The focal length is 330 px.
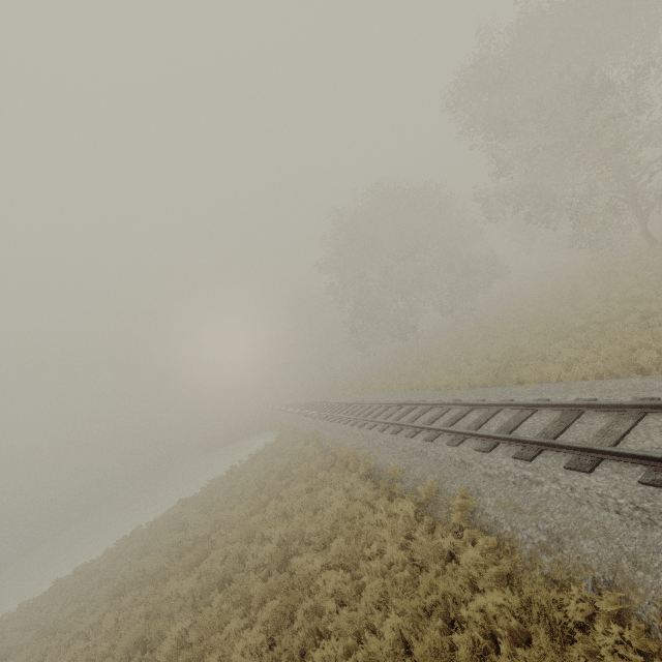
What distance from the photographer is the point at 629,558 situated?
14.1 feet

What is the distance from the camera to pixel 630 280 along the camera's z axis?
1580 cm

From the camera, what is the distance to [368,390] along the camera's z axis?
2533cm

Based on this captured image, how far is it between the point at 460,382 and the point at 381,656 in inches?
435

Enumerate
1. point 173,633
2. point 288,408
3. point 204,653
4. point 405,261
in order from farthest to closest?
point 288,408 → point 405,261 → point 173,633 → point 204,653

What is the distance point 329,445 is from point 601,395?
11.6 metres

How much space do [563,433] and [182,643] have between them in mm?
10331

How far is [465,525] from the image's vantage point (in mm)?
6594

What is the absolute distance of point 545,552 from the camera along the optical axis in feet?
17.0

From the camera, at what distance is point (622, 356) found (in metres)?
9.88

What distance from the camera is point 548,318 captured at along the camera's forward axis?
17625mm

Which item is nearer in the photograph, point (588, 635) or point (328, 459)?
point (588, 635)

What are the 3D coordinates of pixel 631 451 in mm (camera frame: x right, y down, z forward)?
(4918, 1972, 5418)

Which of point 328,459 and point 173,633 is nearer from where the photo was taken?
point 173,633

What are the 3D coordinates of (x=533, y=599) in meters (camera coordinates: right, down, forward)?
(2.76, 3.67, 4.52)

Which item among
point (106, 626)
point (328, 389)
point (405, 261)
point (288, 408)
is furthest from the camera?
point (288, 408)

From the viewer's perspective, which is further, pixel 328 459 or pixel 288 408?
pixel 288 408

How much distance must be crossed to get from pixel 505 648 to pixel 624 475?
10.6 feet

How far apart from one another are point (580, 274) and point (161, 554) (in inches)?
1229
